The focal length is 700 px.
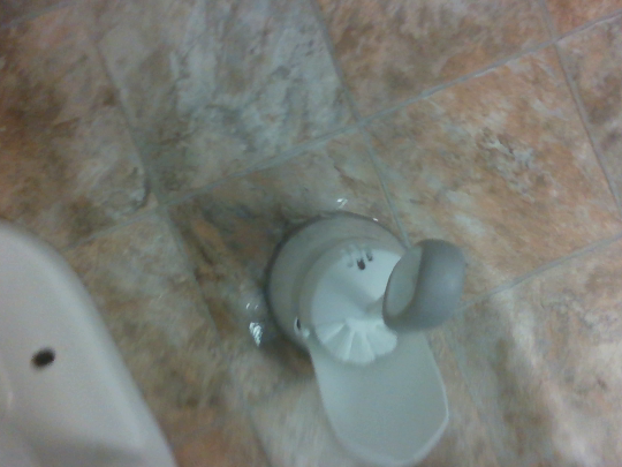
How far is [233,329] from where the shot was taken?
2.155ft

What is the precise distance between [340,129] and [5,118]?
1.014 ft

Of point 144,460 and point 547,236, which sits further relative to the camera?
point 547,236

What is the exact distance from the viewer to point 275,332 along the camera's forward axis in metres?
0.660

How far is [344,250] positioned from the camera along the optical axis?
1.668 feet

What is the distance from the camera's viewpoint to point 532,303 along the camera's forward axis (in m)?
0.673

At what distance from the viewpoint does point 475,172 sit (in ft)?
2.193

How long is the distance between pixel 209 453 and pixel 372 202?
0.282 m

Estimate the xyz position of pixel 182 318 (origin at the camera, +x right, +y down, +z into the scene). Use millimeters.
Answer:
(-121, 80, 654)

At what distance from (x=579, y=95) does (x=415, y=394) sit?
34.2 cm

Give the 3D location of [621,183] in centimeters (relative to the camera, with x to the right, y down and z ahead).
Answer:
(29.6, -4.7, 67.7)

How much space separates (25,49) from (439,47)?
0.383 meters

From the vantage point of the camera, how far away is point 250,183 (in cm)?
65.8

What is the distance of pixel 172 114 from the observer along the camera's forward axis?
0.652 meters

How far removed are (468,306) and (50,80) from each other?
444 mm

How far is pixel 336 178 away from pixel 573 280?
0.808ft

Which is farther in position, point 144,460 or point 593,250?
point 593,250

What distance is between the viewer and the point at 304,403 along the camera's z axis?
26.04 inches

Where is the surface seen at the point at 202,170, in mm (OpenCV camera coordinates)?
(-102, -60, 655)

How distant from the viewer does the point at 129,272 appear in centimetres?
65.1
